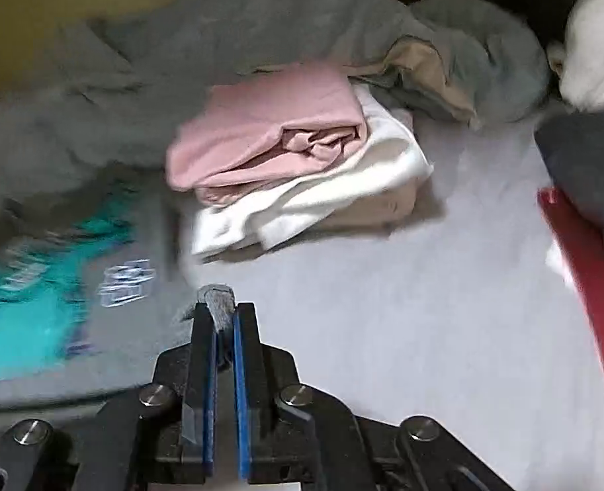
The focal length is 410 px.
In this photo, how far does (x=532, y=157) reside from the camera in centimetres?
35.9

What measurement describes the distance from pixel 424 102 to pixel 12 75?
114.8 cm

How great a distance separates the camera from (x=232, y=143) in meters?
0.346

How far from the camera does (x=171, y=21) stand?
81.4 centimetres

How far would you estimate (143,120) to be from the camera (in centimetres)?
57.6

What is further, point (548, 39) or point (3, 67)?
point (3, 67)

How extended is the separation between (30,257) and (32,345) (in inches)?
7.29

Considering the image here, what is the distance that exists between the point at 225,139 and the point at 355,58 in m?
0.314

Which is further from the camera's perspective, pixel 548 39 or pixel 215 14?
pixel 215 14

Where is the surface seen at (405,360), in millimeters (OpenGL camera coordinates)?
(63, -69, -233)

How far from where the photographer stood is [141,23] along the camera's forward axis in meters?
0.879

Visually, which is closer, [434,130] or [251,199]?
[251,199]

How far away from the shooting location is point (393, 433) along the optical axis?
77 mm

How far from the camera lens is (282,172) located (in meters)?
0.320

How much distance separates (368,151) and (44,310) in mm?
326

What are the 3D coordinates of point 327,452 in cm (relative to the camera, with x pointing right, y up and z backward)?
(0.6, -3.7, -6.7)

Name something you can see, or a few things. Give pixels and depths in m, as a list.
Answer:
- rumpled grey blanket (224,28): 0.737 m
- T-shirt (39,313): 0.328 m

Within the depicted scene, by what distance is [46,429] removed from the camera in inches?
2.46
